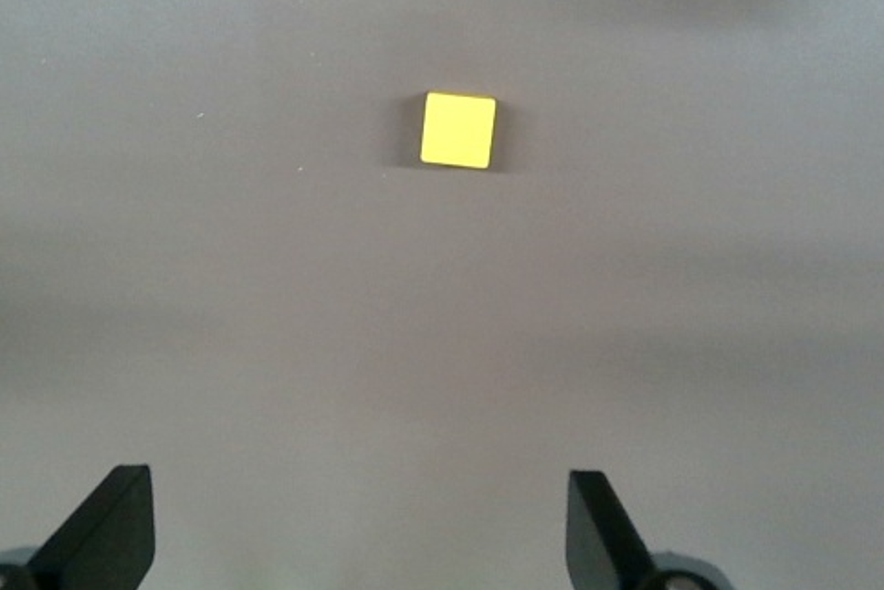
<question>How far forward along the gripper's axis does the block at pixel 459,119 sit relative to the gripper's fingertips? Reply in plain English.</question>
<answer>Along where the gripper points, the separation between its tips and the block at pixel 459,119 is 36 centimetres.</answer>
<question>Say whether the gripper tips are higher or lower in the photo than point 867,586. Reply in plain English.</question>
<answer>The gripper tips are higher in the photo.</answer>
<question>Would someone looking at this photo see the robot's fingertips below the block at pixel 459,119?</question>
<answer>Yes.</answer>
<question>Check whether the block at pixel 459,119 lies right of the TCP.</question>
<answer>Yes.</answer>
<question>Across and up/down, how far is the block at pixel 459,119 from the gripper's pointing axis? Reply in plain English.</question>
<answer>Aligning the claw with the block at pixel 459,119 in the gripper frame takes 5 centimetres to the right and 10 centimetres up.</answer>
